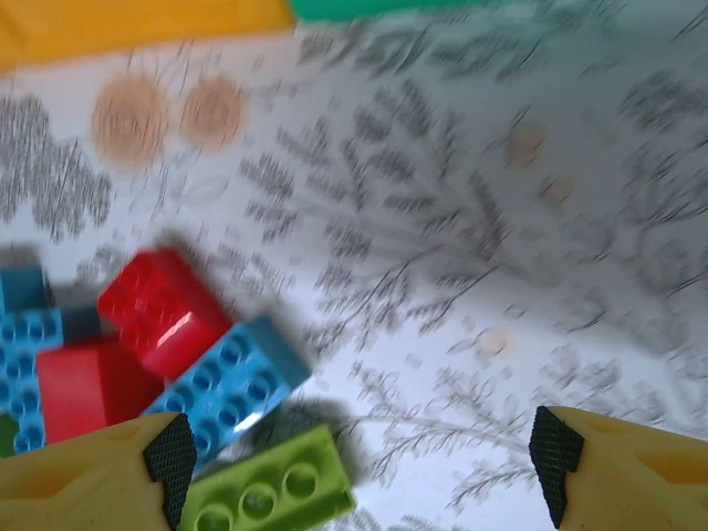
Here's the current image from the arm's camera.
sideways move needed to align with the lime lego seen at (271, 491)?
3.1 cm left.
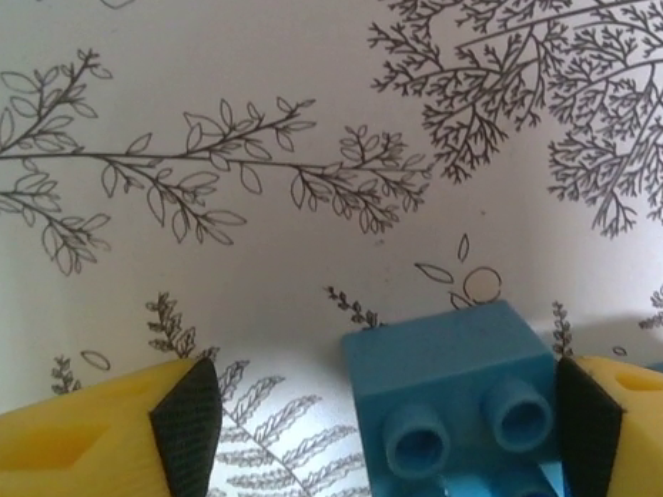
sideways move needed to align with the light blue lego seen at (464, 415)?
1.2 cm right.
